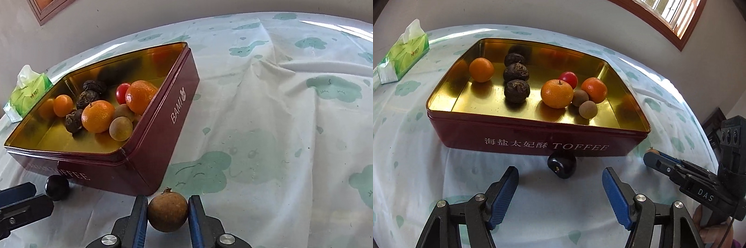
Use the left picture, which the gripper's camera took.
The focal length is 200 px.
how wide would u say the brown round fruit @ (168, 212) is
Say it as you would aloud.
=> twenty-four millimetres
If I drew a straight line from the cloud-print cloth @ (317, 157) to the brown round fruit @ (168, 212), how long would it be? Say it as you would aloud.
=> one hundred sixteen millimetres
